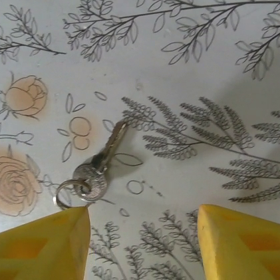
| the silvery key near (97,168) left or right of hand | left |
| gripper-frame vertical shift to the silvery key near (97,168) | 10 mm up |
